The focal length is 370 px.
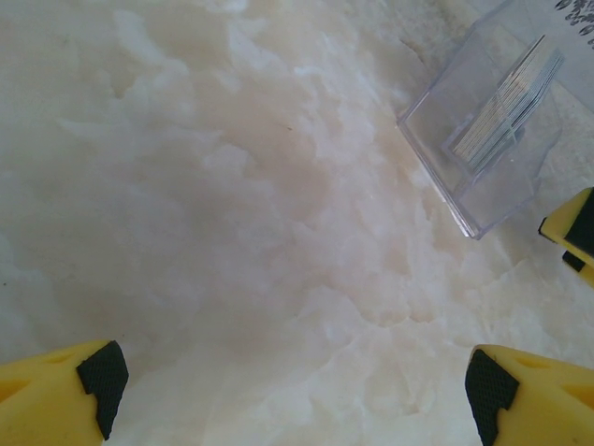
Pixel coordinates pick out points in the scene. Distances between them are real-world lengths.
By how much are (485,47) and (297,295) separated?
33.5 centimetres

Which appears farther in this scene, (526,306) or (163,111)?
(526,306)

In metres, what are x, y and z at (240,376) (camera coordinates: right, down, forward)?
(-0.021, 0.056, 0.134)

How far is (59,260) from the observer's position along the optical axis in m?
0.112

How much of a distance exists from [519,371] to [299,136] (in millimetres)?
139

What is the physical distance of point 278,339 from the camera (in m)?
0.147

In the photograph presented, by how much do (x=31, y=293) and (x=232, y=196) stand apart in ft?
0.251

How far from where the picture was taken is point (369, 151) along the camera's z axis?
212mm

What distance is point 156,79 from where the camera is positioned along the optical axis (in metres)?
0.149

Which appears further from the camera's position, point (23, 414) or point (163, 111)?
point (163, 111)

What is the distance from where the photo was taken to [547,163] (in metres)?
0.362

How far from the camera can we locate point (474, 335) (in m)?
0.219

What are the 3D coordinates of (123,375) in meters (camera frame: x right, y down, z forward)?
(-0.045, 0.040, 0.094)

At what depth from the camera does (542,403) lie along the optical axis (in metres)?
0.067

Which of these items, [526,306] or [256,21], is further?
[526,306]

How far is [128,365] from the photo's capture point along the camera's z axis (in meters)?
0.115

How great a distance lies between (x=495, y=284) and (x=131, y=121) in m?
0.238
